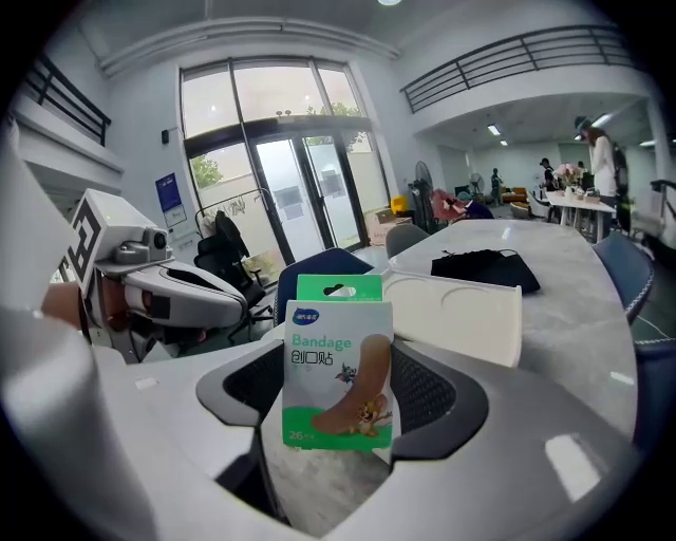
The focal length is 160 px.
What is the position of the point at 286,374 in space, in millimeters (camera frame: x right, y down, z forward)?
(-31, 66, 82)

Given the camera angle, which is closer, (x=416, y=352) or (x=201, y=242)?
(x=416, y=352)

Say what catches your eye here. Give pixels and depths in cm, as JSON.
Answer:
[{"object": "package", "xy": [338, 365], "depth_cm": 8.5}]

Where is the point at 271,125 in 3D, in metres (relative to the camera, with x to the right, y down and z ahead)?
(-1.081, -2.246, 1.955)

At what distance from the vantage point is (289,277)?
1.812 feet

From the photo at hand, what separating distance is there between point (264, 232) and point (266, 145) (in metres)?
1.427

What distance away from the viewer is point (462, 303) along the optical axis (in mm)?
188

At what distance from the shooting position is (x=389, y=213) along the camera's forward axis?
2.865 metres

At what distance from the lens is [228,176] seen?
1.901 m

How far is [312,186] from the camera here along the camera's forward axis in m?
2.497

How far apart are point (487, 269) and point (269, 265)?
254.0 cm

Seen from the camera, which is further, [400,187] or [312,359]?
[400,187]

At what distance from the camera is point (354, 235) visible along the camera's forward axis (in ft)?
10.057

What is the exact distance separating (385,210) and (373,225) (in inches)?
14.63

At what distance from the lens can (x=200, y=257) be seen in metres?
1.405

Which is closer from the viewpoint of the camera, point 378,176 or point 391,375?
point 391,375

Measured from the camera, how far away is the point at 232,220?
1988mm

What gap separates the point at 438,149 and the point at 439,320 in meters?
5.192
